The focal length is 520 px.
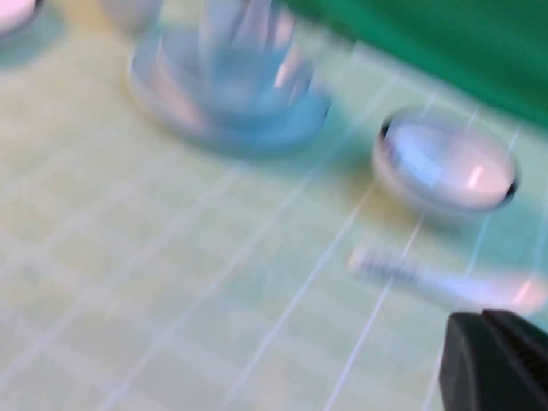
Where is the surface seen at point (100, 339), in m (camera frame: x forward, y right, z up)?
(0.258, -0.085, -0.066)

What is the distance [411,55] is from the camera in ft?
1.77

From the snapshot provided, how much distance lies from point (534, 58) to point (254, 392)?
1.505 ft

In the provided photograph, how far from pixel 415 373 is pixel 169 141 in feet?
0.72

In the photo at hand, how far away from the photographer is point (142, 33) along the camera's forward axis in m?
0.43

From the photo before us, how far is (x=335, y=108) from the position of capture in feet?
1.38

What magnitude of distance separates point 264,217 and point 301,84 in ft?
0.48

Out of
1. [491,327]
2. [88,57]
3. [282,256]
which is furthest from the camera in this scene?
[88,57]

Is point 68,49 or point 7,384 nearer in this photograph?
point 7,384

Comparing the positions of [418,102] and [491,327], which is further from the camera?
[418,102]

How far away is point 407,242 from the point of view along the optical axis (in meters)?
0.34

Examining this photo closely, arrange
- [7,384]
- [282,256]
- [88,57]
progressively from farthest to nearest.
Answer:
[88,57]
[282,256]
[7,384]

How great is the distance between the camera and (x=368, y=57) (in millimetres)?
477

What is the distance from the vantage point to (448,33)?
21.33 inches

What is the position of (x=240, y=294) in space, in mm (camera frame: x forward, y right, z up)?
(290, -19, -50)

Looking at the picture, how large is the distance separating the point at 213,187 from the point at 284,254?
0.221ft

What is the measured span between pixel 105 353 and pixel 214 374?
53 millimetres

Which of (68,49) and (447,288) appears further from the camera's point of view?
(68,49)

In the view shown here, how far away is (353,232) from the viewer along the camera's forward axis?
1.105 ft

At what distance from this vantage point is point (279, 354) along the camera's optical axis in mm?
270

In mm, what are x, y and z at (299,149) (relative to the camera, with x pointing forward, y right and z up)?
(381, 19, 41)

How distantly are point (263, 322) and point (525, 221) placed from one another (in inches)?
8.83

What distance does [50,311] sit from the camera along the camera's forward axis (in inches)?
10.34
